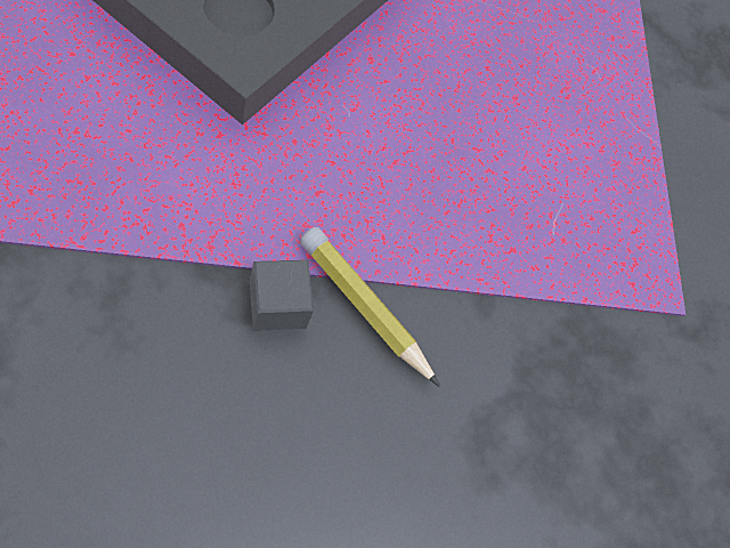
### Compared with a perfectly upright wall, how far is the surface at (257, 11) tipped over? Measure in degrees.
90

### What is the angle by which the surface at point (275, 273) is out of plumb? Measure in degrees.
90

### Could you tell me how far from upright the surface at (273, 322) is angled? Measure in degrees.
0

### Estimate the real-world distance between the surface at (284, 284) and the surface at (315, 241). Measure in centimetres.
3.0

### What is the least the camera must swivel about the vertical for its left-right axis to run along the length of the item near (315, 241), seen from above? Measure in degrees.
49

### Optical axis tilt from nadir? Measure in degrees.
27

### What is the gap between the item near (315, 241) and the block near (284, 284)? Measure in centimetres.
0.8

